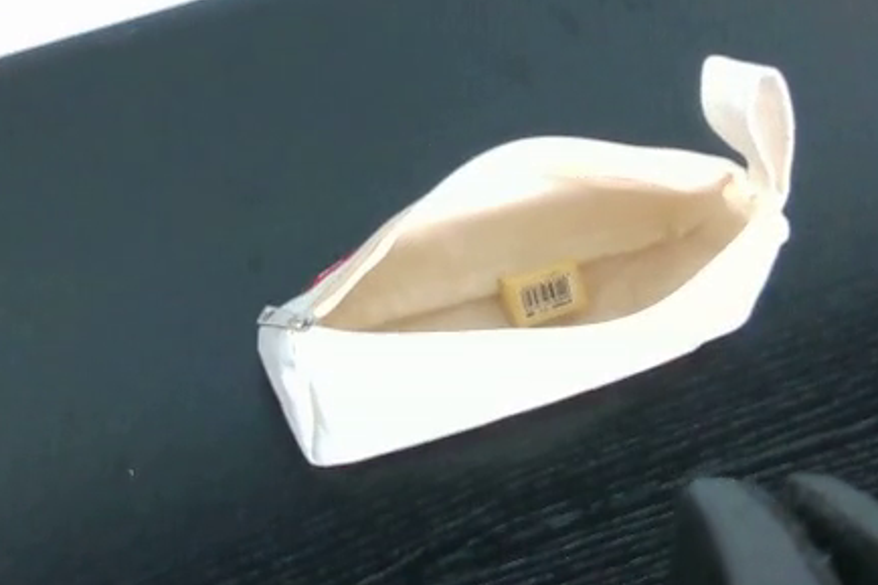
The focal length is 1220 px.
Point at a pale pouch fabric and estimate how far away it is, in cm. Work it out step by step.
Location: (646, 247)
Edge pixels: (493, 151), (593, 388)
Apparent span = √((593 − 493)² + (388 − 151)²) = 257 px
Actual span ≈ 9.6 cm
Distance = focal length × actual span ÷ apparent span = 1220 × 9.6 ÷ 257 = 45.6 cm
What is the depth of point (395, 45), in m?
0.591
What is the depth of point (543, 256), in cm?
50.5
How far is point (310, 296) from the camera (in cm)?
44.9
